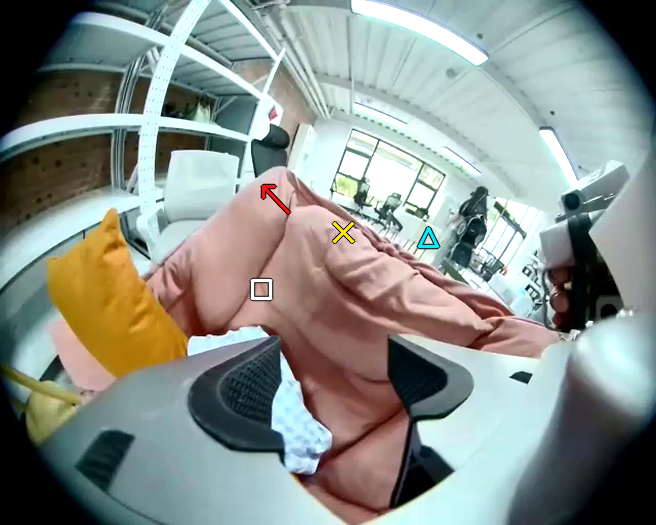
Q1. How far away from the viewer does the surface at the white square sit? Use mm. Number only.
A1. 304

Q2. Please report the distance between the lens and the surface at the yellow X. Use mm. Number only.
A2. 249

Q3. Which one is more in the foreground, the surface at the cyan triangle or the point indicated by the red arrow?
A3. point indicated by the red arrow

